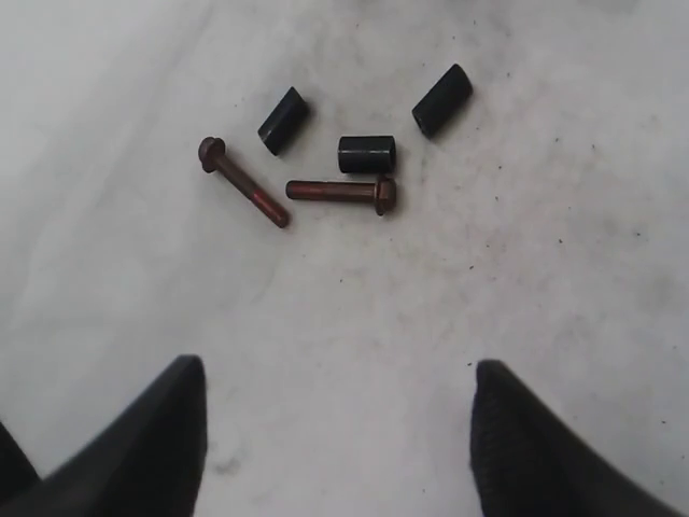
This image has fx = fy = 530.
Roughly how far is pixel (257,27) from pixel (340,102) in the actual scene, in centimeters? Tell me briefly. The direct distance between pixel (257,27) and pixel (340,102) works out to 7.7cm.
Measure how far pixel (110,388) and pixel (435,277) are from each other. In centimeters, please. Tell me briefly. The vector from pixel (110,388) to pixel (435,277) has a length of 21.6cm.
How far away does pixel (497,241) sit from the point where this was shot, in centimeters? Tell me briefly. Pixel (497,241) lies at roughly 25.8cm from the camera.
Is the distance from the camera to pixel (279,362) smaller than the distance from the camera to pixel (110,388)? Yes.
